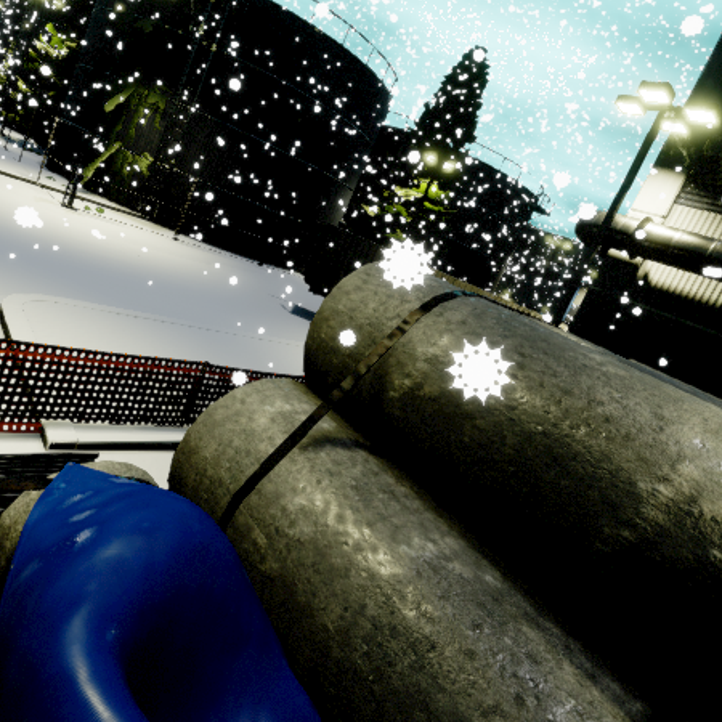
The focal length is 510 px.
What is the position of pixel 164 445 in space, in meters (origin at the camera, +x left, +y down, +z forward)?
(2.76, 1.16, 7.19)

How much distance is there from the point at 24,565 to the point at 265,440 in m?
2.84

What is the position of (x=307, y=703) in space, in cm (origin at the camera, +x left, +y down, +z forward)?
(23, 140, 224)

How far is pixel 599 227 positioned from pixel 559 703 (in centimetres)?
1402

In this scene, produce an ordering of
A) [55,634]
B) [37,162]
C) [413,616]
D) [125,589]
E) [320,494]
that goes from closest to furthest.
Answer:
[55,634], [125,589], [413,616], [320,494], [37,162]

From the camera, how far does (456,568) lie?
3970 millimetres

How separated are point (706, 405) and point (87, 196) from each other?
26654mm

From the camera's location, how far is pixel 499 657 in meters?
3.46

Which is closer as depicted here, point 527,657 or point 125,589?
point 125,589

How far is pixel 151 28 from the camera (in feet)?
75.4

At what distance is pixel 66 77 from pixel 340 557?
39.8 metres

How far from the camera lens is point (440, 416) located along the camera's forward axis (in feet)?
15.1

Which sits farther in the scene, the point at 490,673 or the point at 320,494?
the point at 320,494

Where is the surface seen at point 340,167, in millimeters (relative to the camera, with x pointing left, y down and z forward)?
(1229, -11575, 29661)

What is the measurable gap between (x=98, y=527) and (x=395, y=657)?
2.25 meters

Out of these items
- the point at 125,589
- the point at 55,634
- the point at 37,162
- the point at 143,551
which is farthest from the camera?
the point at 37,162

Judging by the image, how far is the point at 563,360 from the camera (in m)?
4.44

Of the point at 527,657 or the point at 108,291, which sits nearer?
the point at 527,657

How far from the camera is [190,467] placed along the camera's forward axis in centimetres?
529

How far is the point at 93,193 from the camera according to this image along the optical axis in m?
25.5

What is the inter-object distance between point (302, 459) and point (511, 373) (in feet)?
6.61

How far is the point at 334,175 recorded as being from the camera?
1162 inches

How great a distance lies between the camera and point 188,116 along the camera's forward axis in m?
24.2
